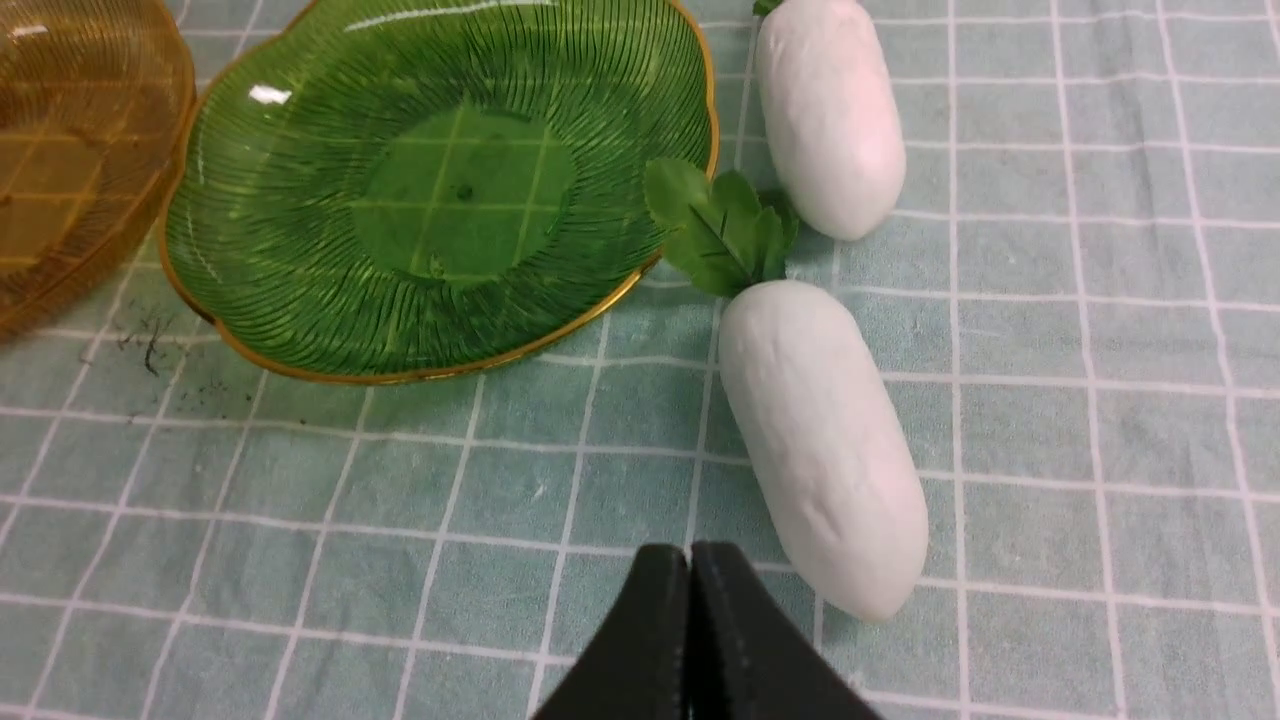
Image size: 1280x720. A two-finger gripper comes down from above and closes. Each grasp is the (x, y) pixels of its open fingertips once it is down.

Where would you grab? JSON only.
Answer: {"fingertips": [[722, 478], [920, 419]]}

